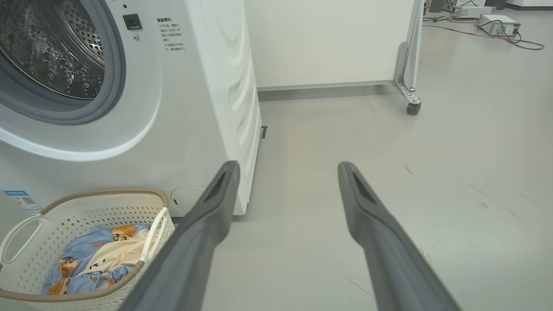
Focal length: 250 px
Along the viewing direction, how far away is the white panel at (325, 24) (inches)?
32.9
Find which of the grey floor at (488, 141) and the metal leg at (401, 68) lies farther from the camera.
metal leg
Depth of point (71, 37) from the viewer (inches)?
23.7
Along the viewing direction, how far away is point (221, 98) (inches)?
16.8
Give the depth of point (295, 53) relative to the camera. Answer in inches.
35.4
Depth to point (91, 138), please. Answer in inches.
18.2
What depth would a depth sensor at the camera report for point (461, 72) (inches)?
44.7
